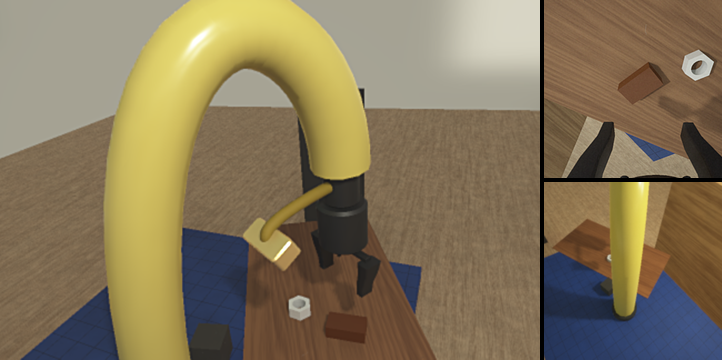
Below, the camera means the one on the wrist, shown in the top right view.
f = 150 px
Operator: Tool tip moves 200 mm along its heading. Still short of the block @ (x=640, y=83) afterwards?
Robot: no
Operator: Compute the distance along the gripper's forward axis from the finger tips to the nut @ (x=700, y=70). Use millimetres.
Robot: 83 mm
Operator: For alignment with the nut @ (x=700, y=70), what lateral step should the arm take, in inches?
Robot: right 2.9 in
